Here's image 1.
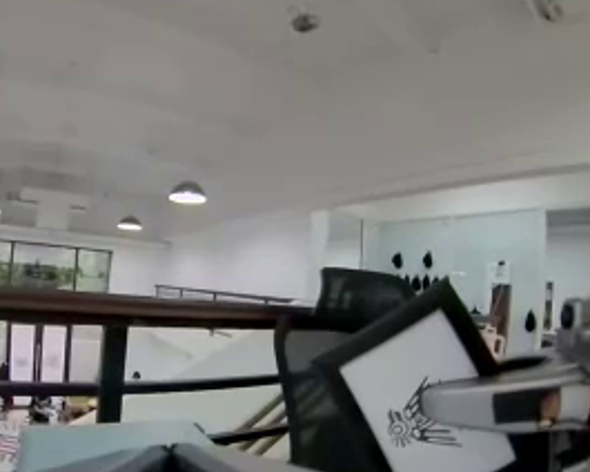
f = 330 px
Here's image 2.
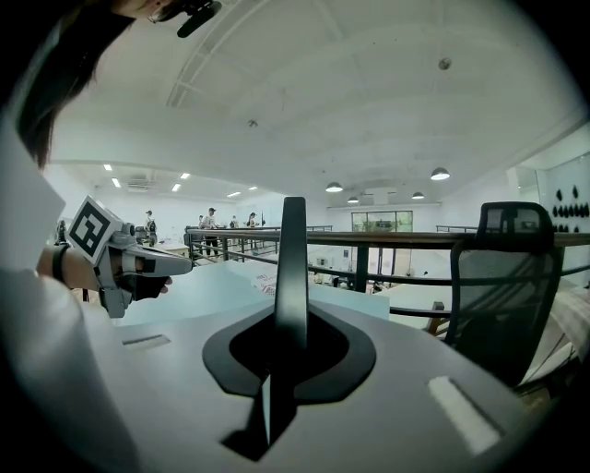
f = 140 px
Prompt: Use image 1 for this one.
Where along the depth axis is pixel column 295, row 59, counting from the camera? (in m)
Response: Close to 3.60 m.

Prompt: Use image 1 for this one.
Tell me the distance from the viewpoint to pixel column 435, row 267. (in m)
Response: Around 5.18 m.

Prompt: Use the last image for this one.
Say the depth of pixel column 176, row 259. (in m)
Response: It's about 0.17 m away.

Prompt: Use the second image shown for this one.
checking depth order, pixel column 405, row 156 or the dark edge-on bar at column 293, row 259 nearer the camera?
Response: It's the dark edge-on bar at column 293, row 259.

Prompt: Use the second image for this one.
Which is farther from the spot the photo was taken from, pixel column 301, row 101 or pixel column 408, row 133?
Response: Pixel column 408, row 133.

